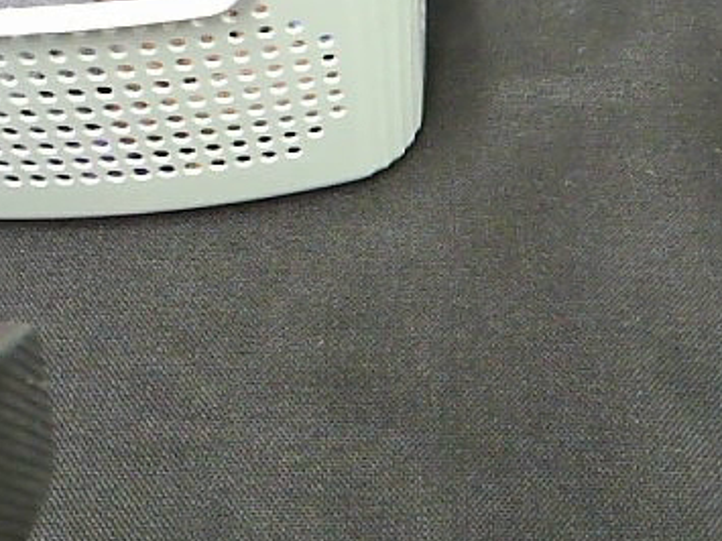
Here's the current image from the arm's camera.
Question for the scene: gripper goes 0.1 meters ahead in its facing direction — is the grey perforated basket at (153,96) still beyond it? yes
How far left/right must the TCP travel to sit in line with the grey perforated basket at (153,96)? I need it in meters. 0.107 meters to the left
